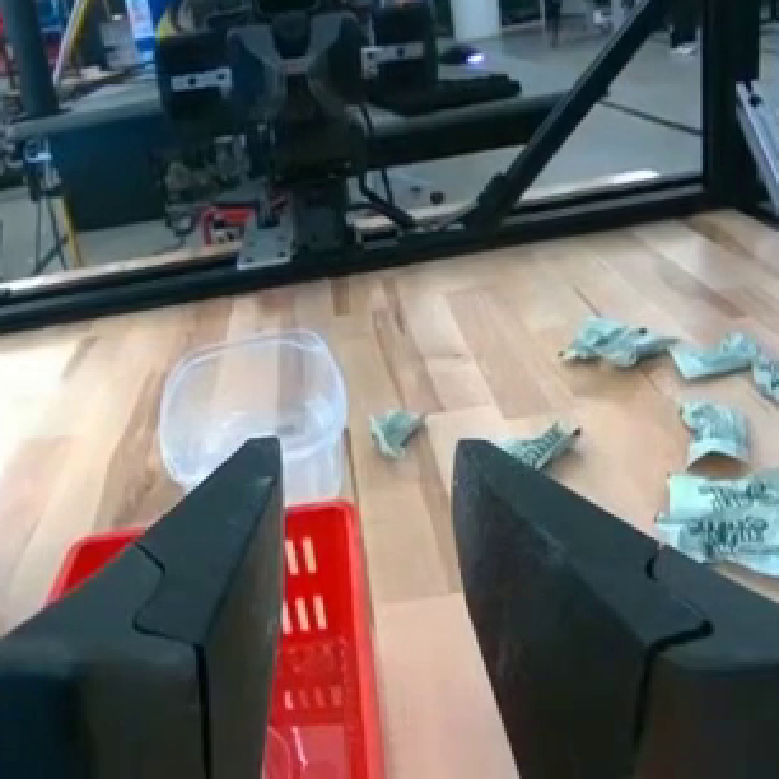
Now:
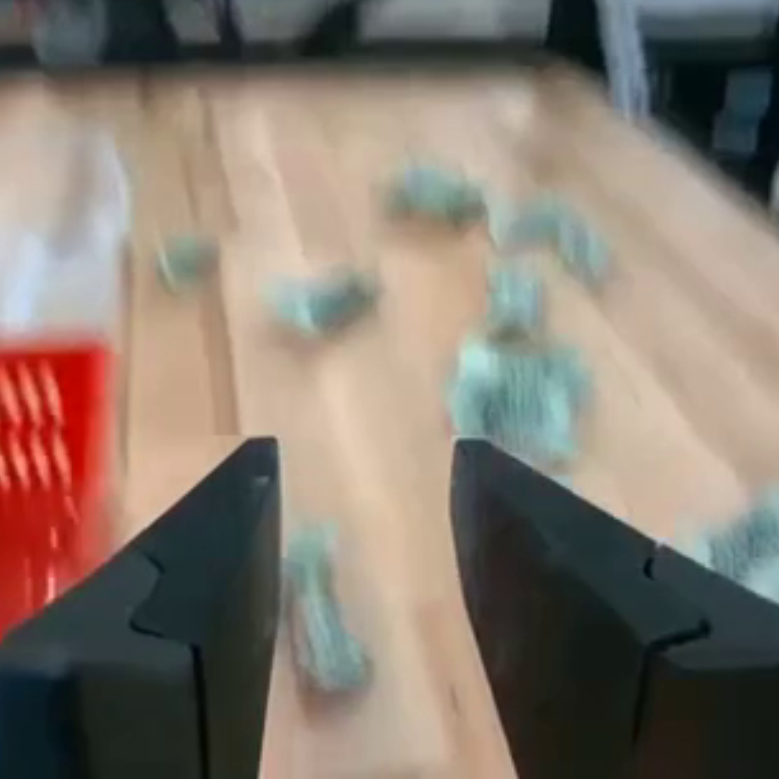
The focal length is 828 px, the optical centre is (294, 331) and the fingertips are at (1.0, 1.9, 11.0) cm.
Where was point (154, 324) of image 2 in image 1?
[376, 492]
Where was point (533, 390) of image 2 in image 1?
[748, 514]
